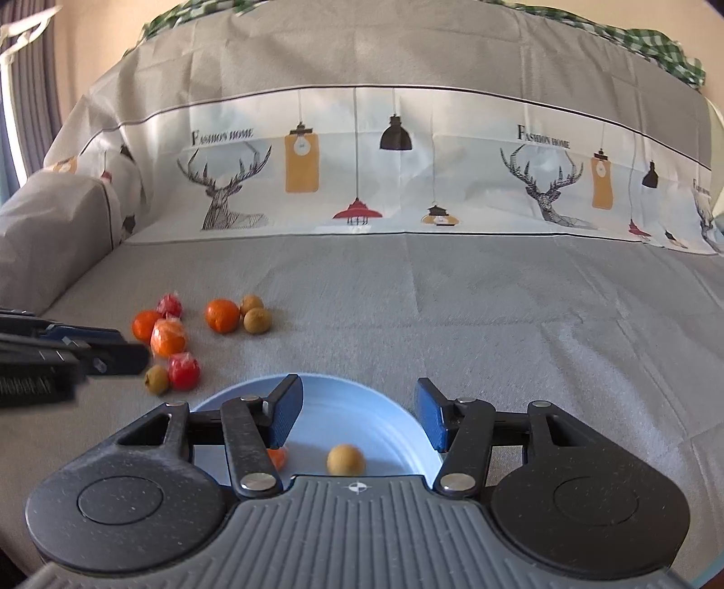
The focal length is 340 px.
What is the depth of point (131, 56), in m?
0.46
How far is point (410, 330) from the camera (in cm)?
34.0
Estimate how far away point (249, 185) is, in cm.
57.9
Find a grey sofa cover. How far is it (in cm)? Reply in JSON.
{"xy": [498, 308], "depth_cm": 36.2}
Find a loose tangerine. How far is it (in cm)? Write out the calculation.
Location: (222, 315)
Edges: (216, 333), (226, 299)
Apparent span = sqrt((226 - 216)**2 + (333 - 299)**2) = 35 px
Real span ~ 3.7 cm
Distance = focal length * real span / apparent span = 340 * 3.7 / 35 = 35.9 cm
